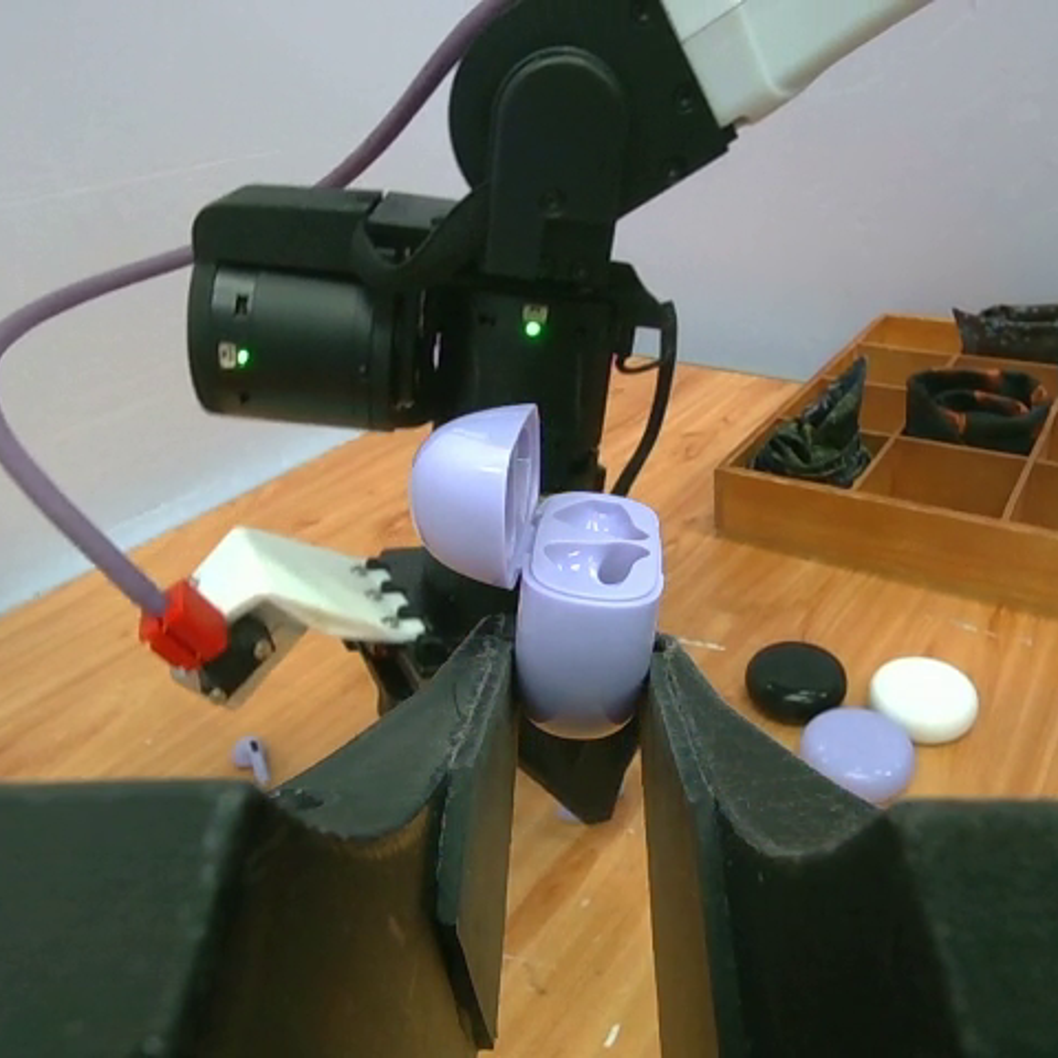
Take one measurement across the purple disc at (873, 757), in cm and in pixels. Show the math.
Real size: about 4.6 cm
Opposite edges: (815, 721), (908, 779)
Size in pixels = sqrt((908 - 815)^2 + (779 - 721)^2) = 110 px
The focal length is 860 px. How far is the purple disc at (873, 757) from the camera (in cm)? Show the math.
Depth = focal length * real size / size in pixels = 860 * 4.6 / 110 = 36.0 cm
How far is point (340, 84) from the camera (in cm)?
70.4
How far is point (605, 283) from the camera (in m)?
0.246
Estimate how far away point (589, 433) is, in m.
0.276
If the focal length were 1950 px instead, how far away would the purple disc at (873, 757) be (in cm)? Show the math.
Depth = focal length * real size / size in pixels = 1950 * 4.6 / 110 = 81.5 cm
